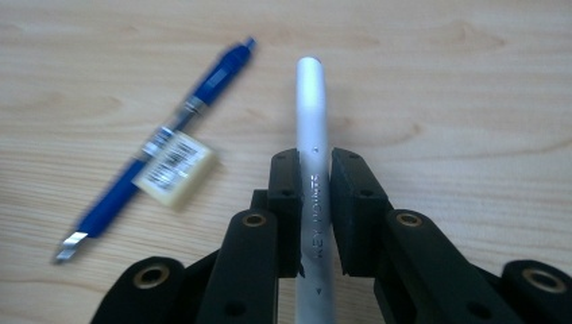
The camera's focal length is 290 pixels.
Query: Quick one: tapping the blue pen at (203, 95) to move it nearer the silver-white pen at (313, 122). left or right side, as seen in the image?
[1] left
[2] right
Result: [1] left
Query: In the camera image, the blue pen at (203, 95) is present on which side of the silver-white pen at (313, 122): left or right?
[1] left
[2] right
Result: [1] left
